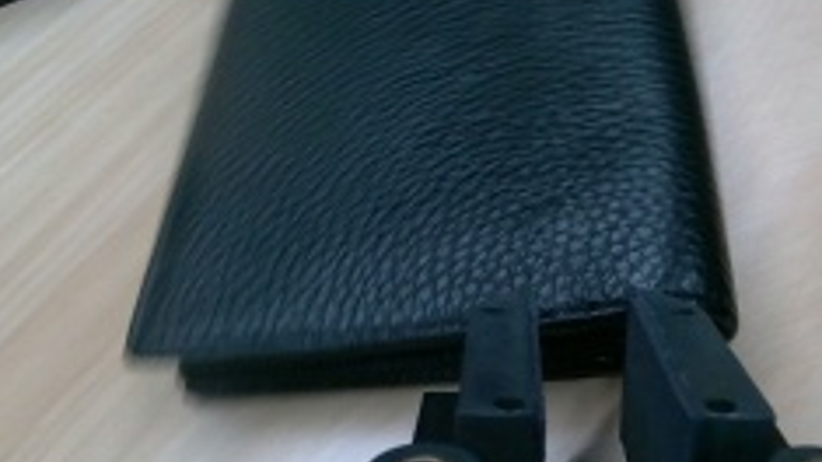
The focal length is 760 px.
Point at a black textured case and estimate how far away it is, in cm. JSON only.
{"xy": [449, 159], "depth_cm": 13.4}
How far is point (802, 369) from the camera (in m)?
0.12
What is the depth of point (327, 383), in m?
0.13
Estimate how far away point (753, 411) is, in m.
0.07
